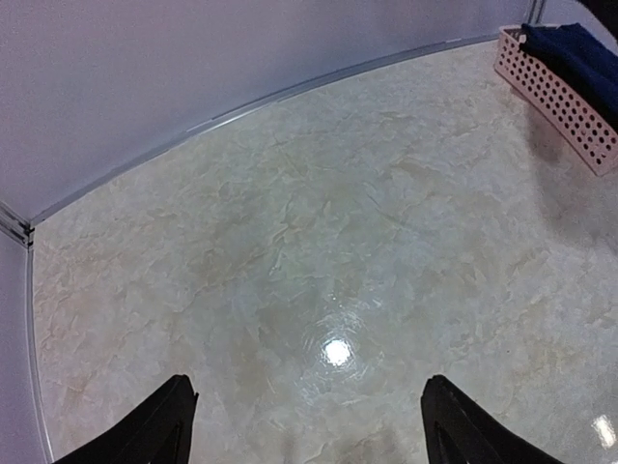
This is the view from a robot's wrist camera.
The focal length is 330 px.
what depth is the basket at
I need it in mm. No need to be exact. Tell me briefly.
Roughly 364 mm from the viewpoint.
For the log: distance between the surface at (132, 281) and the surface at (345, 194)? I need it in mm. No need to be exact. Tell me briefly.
It's about 274 mm.
